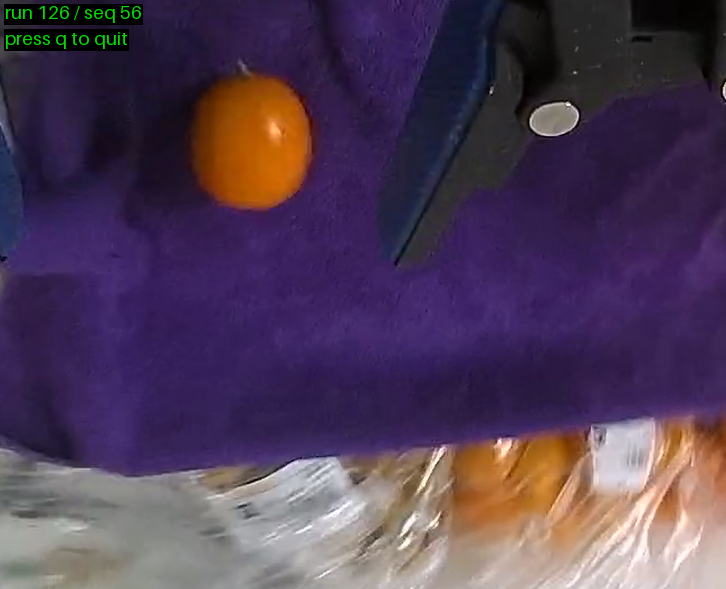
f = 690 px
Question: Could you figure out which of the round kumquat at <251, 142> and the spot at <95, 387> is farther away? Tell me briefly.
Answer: The spot at <95, 387> is the more distant one.

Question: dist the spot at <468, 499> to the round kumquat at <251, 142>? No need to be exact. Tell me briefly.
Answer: About 22 centimeters, straight-line.

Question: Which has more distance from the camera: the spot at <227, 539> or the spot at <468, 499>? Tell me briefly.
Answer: The spot at <468, 499> is further.

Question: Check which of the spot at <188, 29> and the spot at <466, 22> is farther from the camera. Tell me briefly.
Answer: I think the spot at <188, 29>.

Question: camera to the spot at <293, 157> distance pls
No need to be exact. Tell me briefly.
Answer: It's about 18 centimeters away.

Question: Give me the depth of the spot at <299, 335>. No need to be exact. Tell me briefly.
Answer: It's roughly 25 centimeters from the lens.

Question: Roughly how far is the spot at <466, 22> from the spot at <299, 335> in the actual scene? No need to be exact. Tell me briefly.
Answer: roughly 18 centimeters

